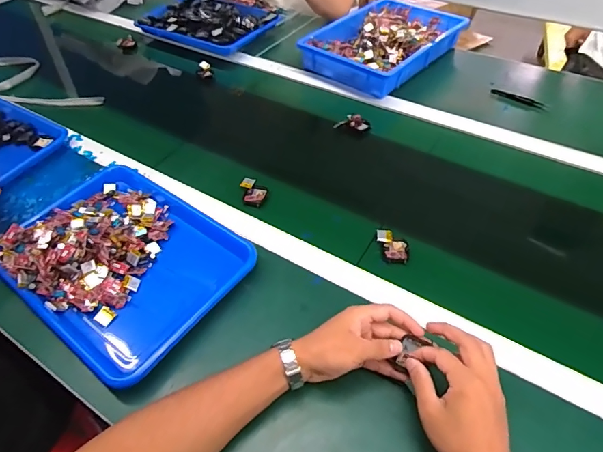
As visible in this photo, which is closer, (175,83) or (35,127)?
(35,127)

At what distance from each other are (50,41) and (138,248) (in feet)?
3.780

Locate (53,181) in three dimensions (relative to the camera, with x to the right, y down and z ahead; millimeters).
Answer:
(-444, -79, 721)

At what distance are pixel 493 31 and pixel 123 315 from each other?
243.4 centimetres

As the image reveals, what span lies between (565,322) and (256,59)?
77.8 cm

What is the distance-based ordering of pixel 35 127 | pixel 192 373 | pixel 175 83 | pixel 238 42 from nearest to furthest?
pixel 192 373 → pixel 35 127 → pixel 238 42 → pixel 175 83

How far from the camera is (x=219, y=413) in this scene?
0.412m

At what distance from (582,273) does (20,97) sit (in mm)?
1469

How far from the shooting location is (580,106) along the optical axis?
1.071m

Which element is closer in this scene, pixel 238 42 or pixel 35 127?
pixel 35 127

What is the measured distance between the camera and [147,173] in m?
0.714

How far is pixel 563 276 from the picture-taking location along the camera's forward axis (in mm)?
1140

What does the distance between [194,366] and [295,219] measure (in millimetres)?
261

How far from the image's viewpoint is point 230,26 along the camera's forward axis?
39.41 inches

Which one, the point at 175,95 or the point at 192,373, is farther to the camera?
the point at 175,95

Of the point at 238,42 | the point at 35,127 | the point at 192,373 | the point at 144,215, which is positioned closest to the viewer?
the point at 192,373

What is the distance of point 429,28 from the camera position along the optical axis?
3.342 ft

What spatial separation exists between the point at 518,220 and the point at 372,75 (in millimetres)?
437

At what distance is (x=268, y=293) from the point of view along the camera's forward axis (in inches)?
21.89

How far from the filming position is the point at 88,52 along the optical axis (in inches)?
49.88

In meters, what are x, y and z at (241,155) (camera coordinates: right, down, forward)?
(-0.197, -0.229, 1.341)

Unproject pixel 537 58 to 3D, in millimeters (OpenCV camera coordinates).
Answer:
(1202, -856, 2191)

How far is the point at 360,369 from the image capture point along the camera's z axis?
0.491 meters
